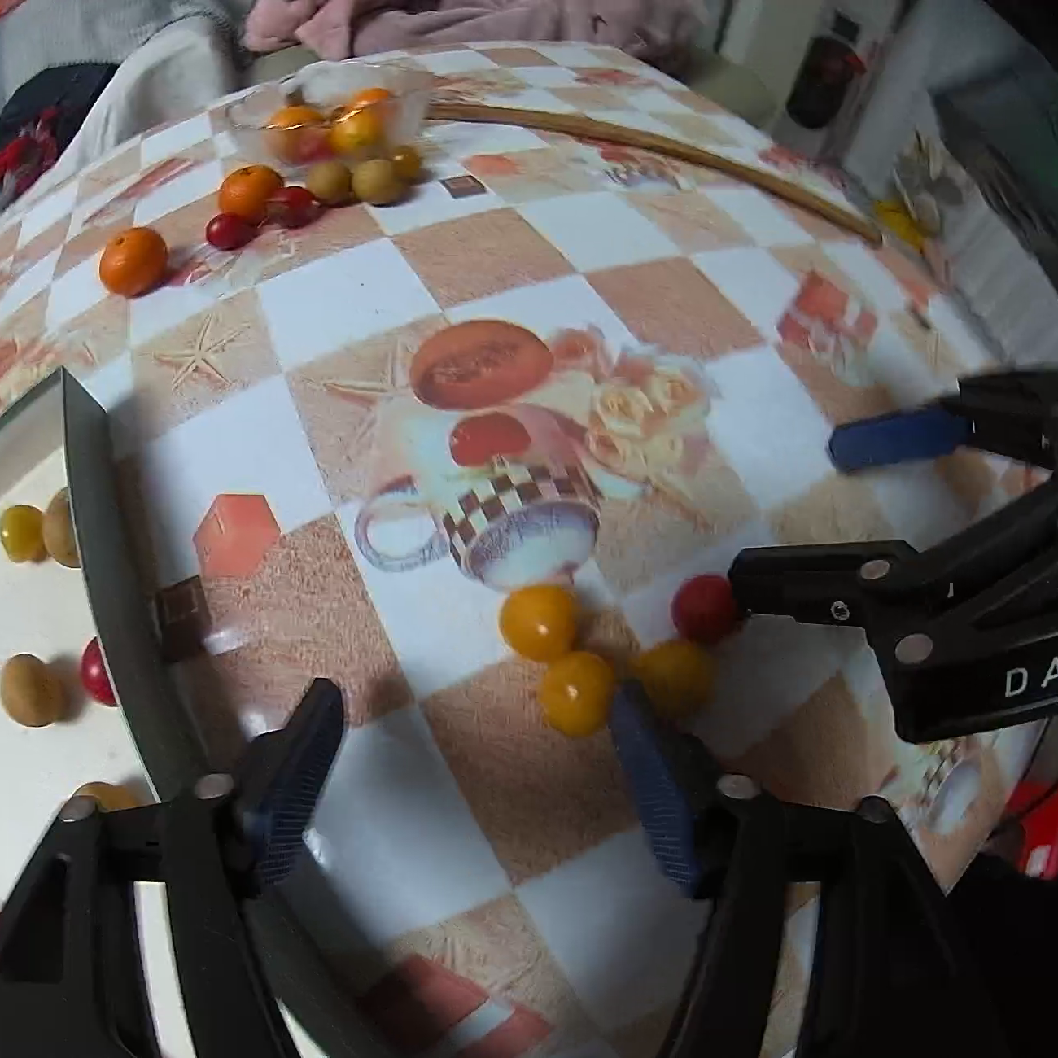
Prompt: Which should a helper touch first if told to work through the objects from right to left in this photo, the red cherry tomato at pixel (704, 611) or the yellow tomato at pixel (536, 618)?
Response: The red cherry tomato

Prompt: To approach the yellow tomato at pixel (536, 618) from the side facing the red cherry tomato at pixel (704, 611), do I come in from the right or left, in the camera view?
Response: Right

